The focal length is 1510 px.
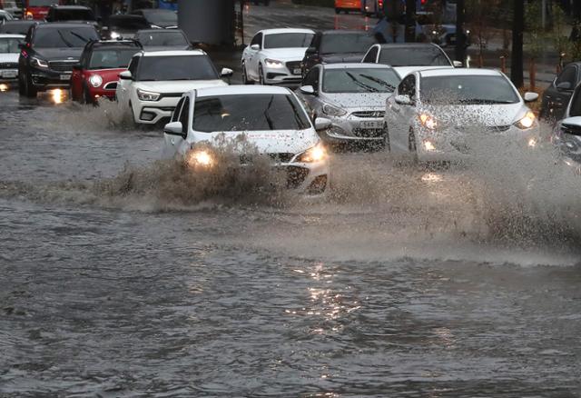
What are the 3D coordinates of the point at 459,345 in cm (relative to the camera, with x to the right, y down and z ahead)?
(107, 93, 957)

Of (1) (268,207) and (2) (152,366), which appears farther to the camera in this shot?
(1) (268,207)

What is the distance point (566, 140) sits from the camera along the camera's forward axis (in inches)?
591

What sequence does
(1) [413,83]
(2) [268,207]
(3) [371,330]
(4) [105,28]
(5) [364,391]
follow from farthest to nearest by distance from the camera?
(4) [105,28] > (1) [413,83] > (2) [268,207] > (3) [371,330] > (5) [364,391]

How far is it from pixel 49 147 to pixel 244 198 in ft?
32.9

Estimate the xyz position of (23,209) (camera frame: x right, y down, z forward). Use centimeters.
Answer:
(-319, 12, 1800)

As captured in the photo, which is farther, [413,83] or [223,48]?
[223,48]

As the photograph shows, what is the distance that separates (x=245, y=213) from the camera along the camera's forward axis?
16.9 meters

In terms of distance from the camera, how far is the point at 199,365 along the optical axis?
29.8ft

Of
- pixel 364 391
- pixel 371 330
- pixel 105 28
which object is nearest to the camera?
pixel 364 391

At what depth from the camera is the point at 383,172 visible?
21.0 metres

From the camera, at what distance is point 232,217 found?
16641 millimetres

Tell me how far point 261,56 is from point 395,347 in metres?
31.1

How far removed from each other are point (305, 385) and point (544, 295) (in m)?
3.47

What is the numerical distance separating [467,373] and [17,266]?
5749 mm

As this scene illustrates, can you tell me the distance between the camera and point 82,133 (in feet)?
98.0

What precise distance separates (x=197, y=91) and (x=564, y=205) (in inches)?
259

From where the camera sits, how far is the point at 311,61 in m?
36.0

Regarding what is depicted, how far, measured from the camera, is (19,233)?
1566 cm

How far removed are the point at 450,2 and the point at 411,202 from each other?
5530 centimetres

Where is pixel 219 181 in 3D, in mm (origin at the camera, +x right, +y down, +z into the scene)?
(-823, -204, 17422)

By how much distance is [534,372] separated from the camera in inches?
345

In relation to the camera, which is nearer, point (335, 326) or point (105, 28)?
point (335, 326)
